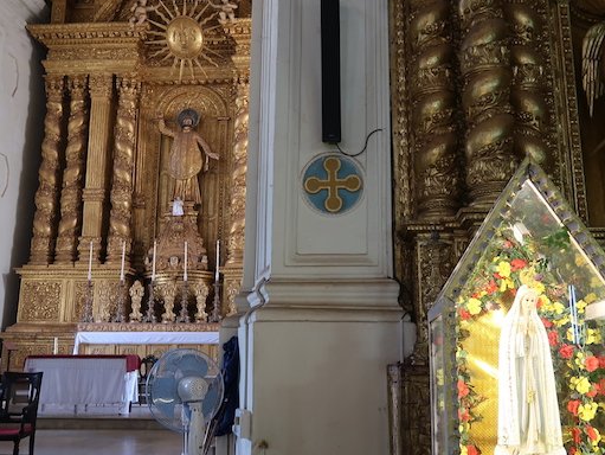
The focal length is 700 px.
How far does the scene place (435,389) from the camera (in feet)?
9.10

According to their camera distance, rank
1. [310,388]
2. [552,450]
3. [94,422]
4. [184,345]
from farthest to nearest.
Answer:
[184,345] > [94,422] > [310,388] > [552,450]

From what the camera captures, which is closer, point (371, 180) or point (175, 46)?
point (371, 180)

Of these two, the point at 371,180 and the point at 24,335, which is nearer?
the point at 371,180

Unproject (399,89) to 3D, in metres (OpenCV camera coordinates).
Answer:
(0.57, -0.81, 4.10)

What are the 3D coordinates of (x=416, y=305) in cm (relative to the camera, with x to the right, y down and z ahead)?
(60, 41, 369)

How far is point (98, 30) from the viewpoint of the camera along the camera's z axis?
12632 millimetres

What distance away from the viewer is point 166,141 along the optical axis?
12.9 metres

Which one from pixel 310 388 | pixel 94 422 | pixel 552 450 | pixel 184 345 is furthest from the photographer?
pixel 184 345

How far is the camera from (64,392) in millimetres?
9491

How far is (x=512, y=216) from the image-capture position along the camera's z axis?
276 centimetres

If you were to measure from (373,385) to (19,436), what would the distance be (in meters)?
3.52

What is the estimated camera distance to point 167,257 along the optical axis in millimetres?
12161

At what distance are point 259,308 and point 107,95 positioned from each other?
10.0 meters

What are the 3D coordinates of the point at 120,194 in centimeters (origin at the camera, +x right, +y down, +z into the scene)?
(-317, -57, 1230)

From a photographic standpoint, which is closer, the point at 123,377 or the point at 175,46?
the point at 123,377

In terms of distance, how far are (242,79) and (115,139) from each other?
8.17ft

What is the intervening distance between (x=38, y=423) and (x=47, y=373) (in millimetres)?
646

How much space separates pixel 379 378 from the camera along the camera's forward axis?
11.6 feet

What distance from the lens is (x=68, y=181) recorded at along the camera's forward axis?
40.8 feet

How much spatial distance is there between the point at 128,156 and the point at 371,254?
9.41 metres

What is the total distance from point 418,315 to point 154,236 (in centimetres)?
946

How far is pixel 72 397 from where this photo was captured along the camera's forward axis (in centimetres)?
948
